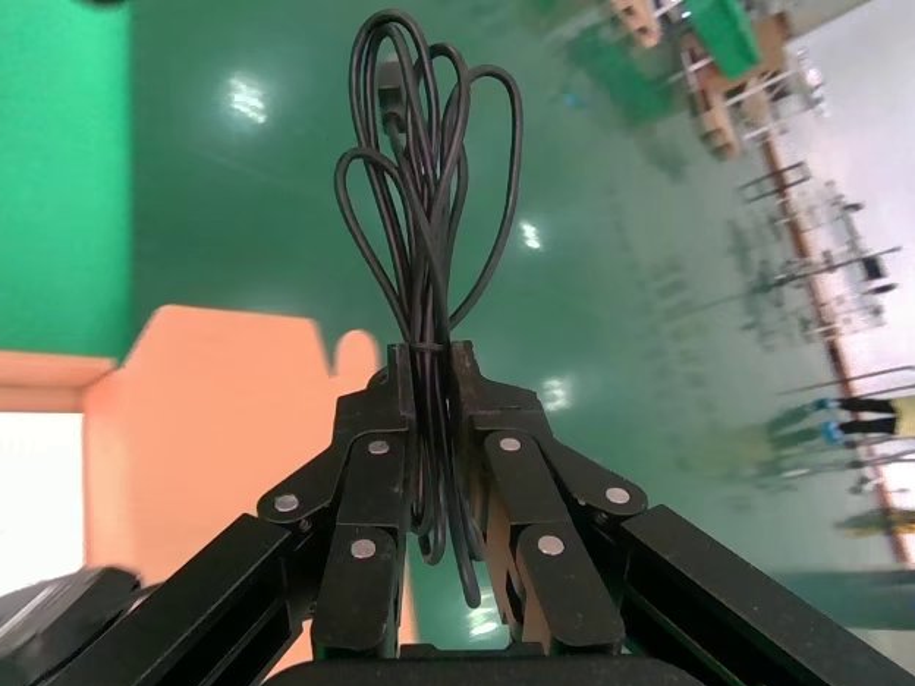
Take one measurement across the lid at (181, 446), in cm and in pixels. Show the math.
Real span ~ 22.1 cm
Edges: (85, 557), (295, 316)
Span in the image = sqrt((295 - 85)**2 + (557 - 316)**2) = 320 px
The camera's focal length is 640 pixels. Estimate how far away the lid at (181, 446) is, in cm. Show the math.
Depth = focal length * real span / span in the image = 640 * 22.1 / 320 = 44.2 cm
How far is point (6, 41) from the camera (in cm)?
46.4
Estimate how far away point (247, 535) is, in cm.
9.3
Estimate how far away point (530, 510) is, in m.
0.10
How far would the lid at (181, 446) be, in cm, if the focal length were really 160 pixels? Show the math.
Depth = focal length * real span / span in the image = 160 * 22.1 / 320 = 11.1 cm
